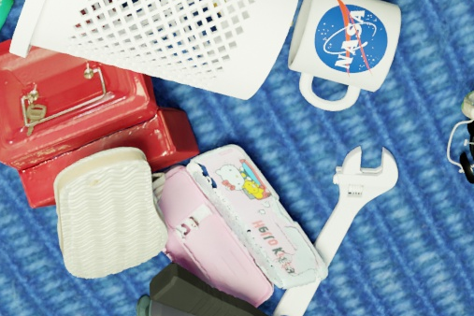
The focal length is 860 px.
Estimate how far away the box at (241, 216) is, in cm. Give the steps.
Edges: (174, 168), (268, 300)
Physical size ≈ 18.1 cm
Size in pixels = √((268 - 174)² + (300 - 168)²) = 162 px
Distance = focal length · physical size / size in pixels = 860 · 18.1 / 162 = 96.1 cm
